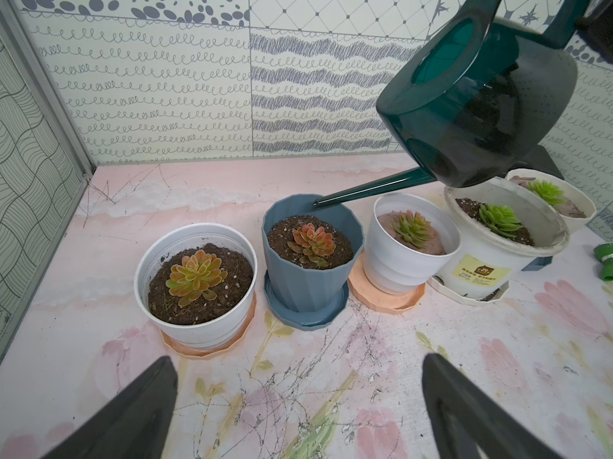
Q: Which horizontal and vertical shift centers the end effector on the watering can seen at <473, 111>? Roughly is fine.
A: right 17 centimeters, up 7 centimeters
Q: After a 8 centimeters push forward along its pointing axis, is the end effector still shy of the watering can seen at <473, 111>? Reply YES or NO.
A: YES
